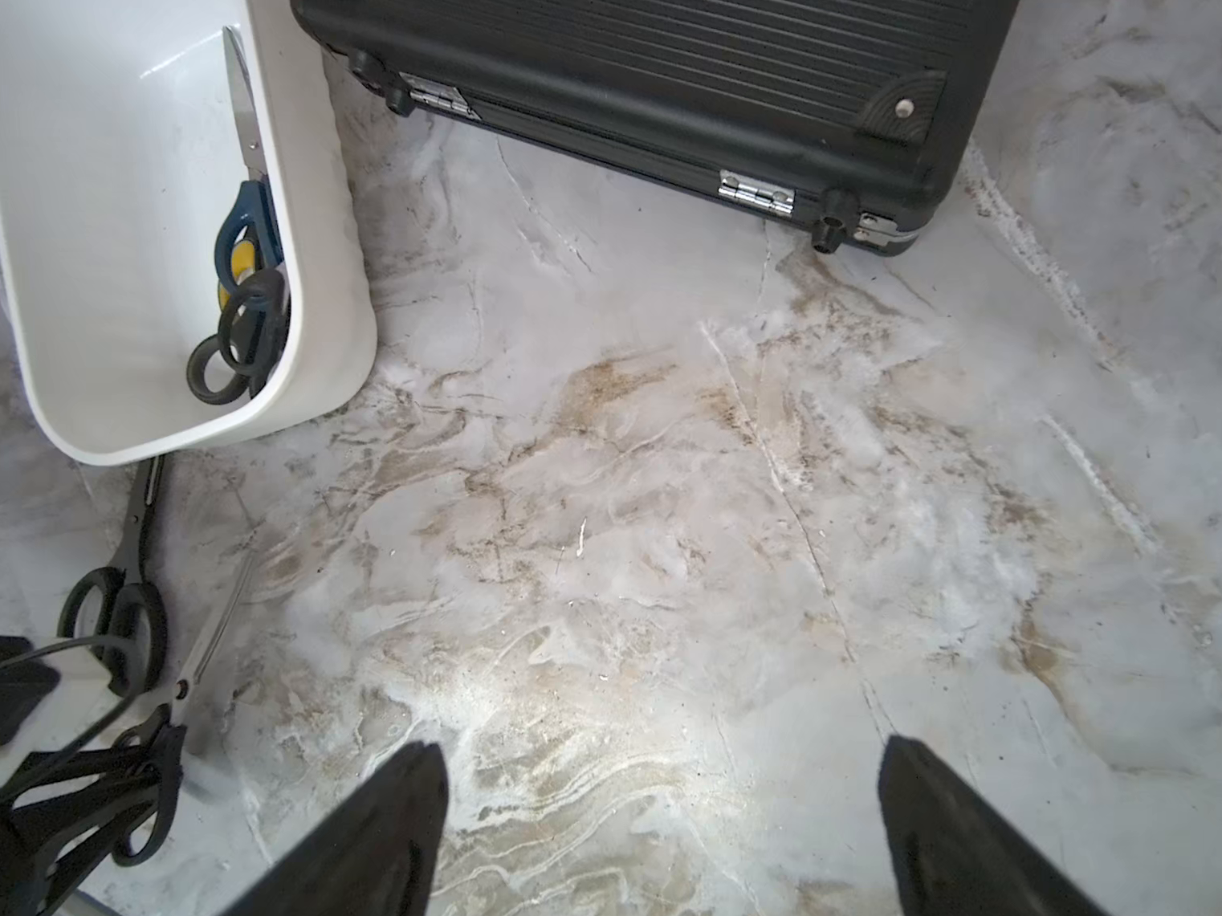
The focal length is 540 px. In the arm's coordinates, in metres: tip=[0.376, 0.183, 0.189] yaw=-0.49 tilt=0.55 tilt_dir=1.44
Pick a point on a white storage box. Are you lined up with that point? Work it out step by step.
White storage box: at (112, 157)
Where the gripper would land: (743, 590)
Error right in the picture ≈ -0.351 m
Error up in the picture ≈ 0.218 m
Picture right, in the arm's axes = (cos(yaw), sin(yaw)) = (cos(-0.49), sin(-0.49)) = (0.882, -0.471)
Picture up, in the arm's axes = (-sin(yaw), cos(yaw)) = (0.471, 0.882)
Move = error right × picture right + error up × picture up = -0.351 × (0.882, -0.471) + 0.218 × (0.471, 0.882) = (-0.207, 0.358) m
New position = tip + move = (0.376, 0.183) + (-0.207, 0.358) = (0.169, 0.541) m
Distance to move = √((-0.207)² + 0.358²) = 0.414 m
Lined up (within 0.02 m)? 0.414 ≥ 0.02, so no
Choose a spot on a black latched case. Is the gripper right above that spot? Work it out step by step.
Black latched case: at (786, 97)
Where the gripper would land: (743, 590)
Error right in the picture ≈ 0.021 m
Error up in the picture ≈ 0.180 m
Picture right, in the arm's axes = (cos(yaw), sin(yaw)) = (cos(-0.49), sin(-0.49)) = (0.882, -0.471)
Picture up, in the arm's axes = (-sin(yaw), cos(yaw)) = (0.471, 0.882)
Move = error right × picture right + error up × picture up = 0.021 × (0.882, -0.471) + 0.180 × (0.471, 0.882) = (0.103, 0.149) m
New position = tip + move = (0.376, 0.183) + (0.103, 0.149) = (0.479, 0.332) m
Distance to move = √(0.103² + 0.149²) = 0.181 m
Lined up (within 0.02 m)? 0.181 ≥ 0.02, so no
